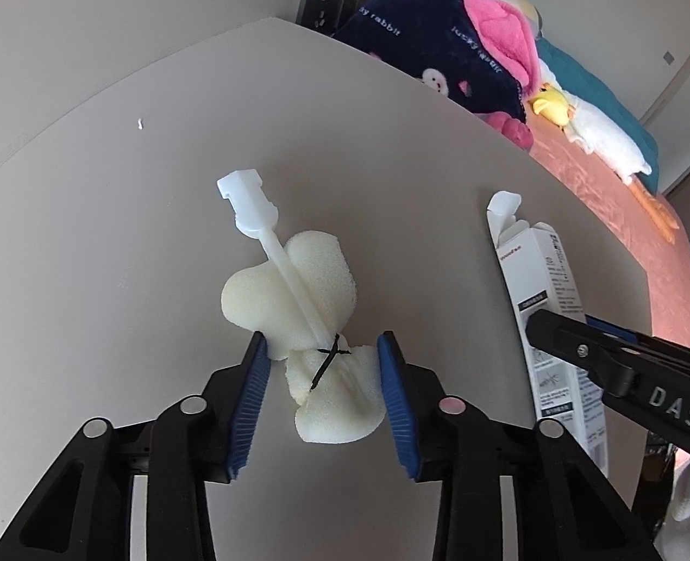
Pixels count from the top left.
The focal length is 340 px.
between the spot at pixel x=113, y=468 and the spot at pixel x=434, y=403 which is further from camera
The spot at pixel x=434, y=403.
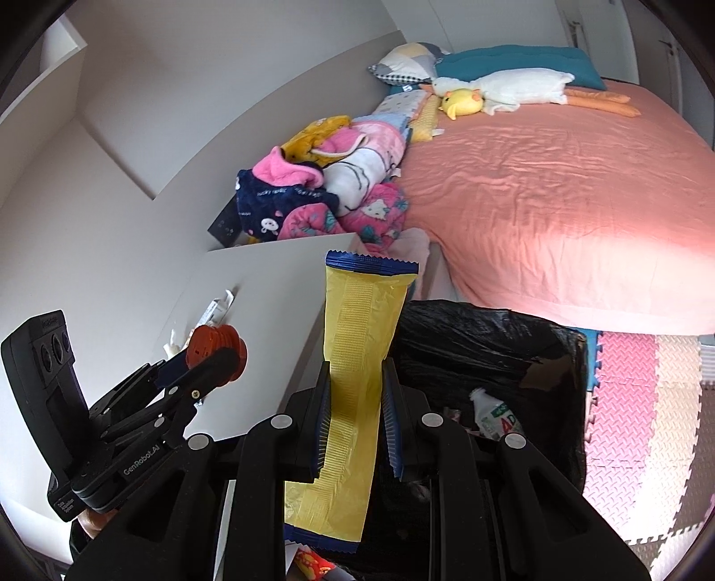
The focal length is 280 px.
between the spot at pixel x=134, y=310 and the spot at pixel x=267, y=310 which is further from camera
The spot at pixel x=134, y=310.
